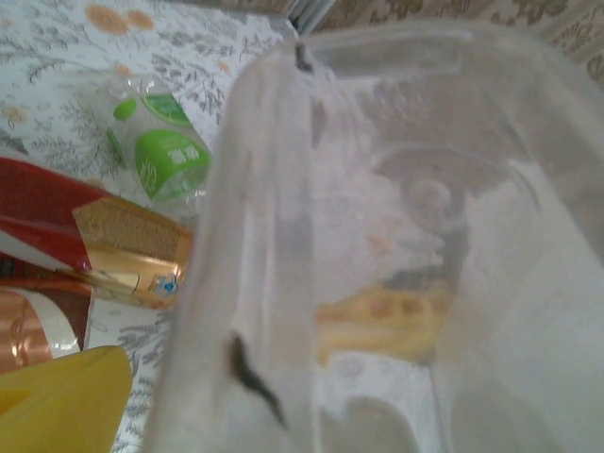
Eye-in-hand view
1. I'd like the distance from the camera to the spot at pixel (106,300). In meters, please. Roughly is fine. Format: JSON
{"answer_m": 0.27}
2. From this vantage point, how far off is the spot at pixel (33,276) in meters? Roughly is fine. Format: JSON
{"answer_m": 0.21}
3. Could you estimate how far the spot at pixel (154,297) is from the camera in meters? Roughly is fine. Format: JSON
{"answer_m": 0.24}
